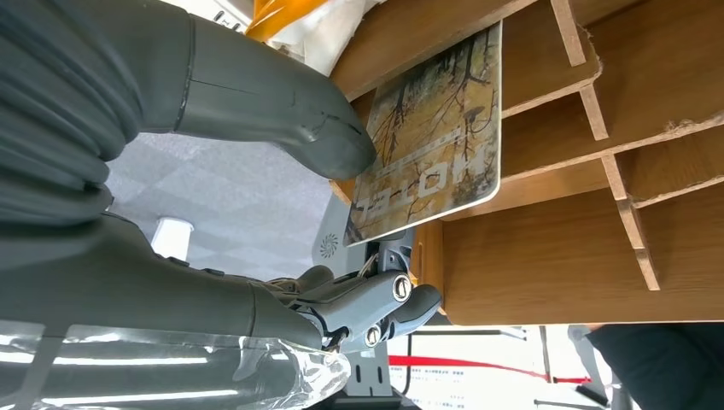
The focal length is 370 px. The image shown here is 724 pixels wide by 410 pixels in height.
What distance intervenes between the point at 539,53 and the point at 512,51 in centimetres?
1.0

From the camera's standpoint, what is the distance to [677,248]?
163 mm

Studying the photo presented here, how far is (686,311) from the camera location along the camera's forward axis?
15.3cm

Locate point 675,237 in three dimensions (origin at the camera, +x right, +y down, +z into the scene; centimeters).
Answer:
(14.2, 1.3, 16.5)

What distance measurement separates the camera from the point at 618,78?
12.6 centimetres

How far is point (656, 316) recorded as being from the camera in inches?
6.21

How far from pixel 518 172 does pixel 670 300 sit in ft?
0.308

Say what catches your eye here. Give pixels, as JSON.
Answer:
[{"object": "room key", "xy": [431, 149]}]

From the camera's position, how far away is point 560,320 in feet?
0.583

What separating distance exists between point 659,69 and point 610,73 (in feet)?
0.045

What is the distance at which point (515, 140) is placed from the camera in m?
0.143

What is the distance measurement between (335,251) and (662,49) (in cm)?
123.4

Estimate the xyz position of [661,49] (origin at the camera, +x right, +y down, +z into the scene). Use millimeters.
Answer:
(101, -54, 122)

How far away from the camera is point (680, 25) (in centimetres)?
12.2

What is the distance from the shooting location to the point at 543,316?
7.19 inches
